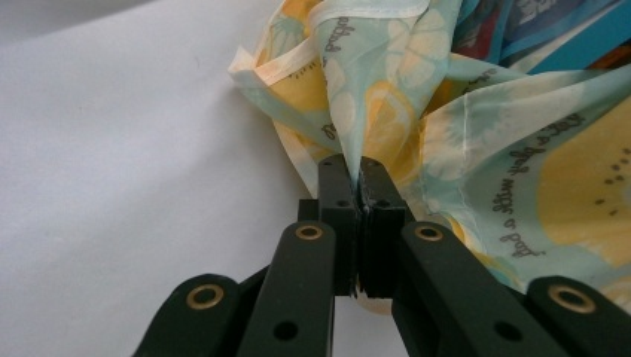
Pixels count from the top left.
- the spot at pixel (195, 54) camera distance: 14 centimetres.
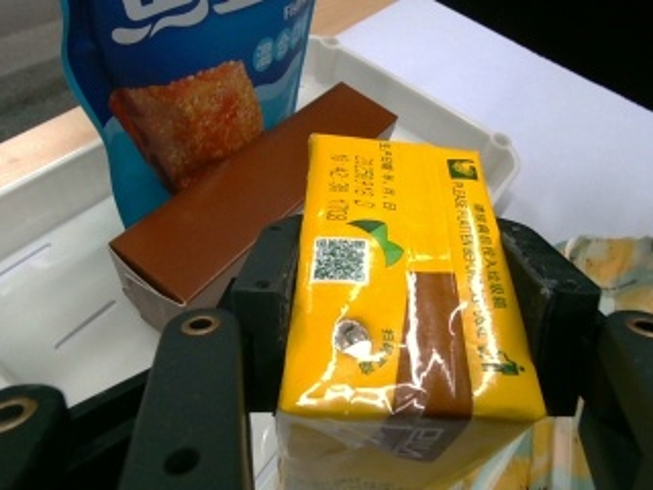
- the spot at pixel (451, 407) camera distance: 7 centimetres.
